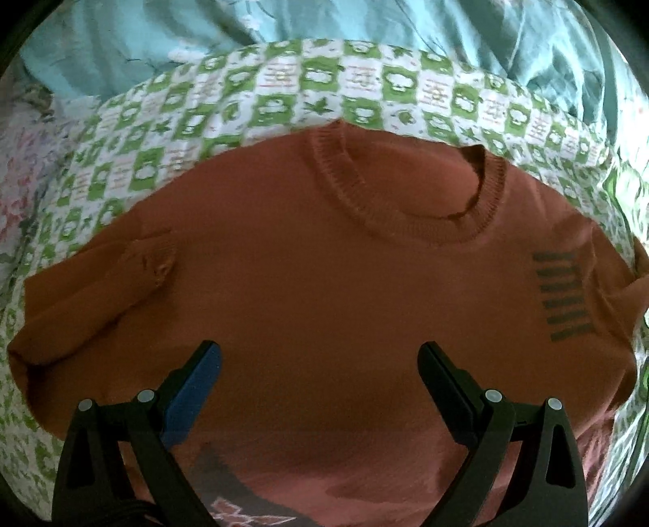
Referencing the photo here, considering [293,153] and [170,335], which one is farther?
[293,153]

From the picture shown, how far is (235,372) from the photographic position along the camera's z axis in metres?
0.135

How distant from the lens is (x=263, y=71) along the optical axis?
186 mm

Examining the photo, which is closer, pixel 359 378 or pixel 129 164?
pixel 359 378

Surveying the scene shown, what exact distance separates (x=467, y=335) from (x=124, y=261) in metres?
0.242

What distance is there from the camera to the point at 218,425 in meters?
0.119

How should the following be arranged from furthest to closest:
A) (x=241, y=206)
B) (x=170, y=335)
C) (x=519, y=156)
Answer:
(x=519, y=156) > (x=241, y=206) > (x=170, y=335)

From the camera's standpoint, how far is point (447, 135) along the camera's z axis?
195mm

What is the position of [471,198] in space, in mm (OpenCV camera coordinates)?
(132, -64, 181)

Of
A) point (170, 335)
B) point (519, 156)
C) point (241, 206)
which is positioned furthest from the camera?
point (519, 156)

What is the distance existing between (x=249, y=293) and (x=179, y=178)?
11.7 centimetres

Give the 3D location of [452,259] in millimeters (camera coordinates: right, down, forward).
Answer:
(101, -10, 171)

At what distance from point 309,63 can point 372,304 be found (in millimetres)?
233

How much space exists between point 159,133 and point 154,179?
0.186 feet

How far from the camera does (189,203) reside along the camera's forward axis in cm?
17.0

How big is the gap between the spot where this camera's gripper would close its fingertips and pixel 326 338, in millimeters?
19

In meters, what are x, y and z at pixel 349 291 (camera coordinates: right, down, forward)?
(0.020, 0.012, 0.160)

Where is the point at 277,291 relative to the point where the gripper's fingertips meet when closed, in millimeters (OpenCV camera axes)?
(-26, -23, 26)

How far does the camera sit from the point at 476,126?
0.676 feet

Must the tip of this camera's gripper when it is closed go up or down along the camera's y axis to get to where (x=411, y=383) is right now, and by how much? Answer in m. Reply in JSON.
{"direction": "down", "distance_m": 0.034}

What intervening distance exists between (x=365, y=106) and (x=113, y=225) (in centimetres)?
24.9

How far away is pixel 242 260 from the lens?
0.532ft

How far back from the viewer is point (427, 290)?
16.3 centimetres

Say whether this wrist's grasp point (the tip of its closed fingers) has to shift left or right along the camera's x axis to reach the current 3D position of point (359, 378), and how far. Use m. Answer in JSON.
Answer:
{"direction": "right", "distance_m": 0.025}

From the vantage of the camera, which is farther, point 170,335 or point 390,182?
point 390,182

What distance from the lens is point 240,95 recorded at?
7.36 inches

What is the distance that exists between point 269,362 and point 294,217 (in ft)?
0.320
